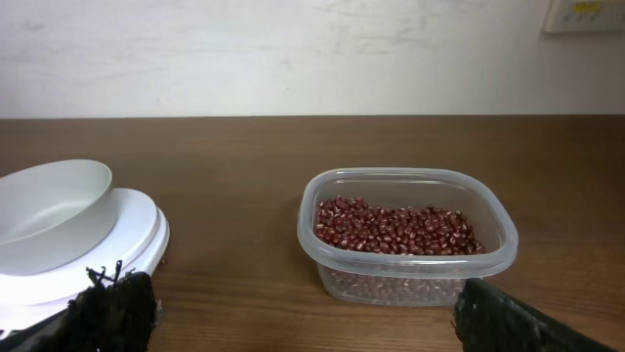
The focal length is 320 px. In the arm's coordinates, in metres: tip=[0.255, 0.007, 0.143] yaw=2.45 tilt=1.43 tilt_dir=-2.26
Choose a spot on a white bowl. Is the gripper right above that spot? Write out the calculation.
White bowl: at (57, 206)
Going straight down, the gripper lands: below the image
Offset right in the image: about -0.263 m
Offset up in the image: about 0.189 m
Image right, in the arm's axes = (cos(yaw), sin(yaw)) = (cos(2.45), sin(2.45)) = (-0.770, 0.638)
Image up, in the arm's axes = (-sin(yaw), cos(yaw)) = (-0.638, -0.770)
Move = offset right * image right + offset up * image up = -0.263 * (-0.770, 0.638) + 0.189 * (-0.638, -0.770) = (0.082, -0.313) m
New position = tip + move = (0.255, 0.007) + (0.082, -0.313) = (0.337, -0.306) m
Length of the move = sqrt(0.082^2 + (-0.313)^2) = 0.324 m
Lined up (within 0.02 m)? 0.324 >= 0.02, so no
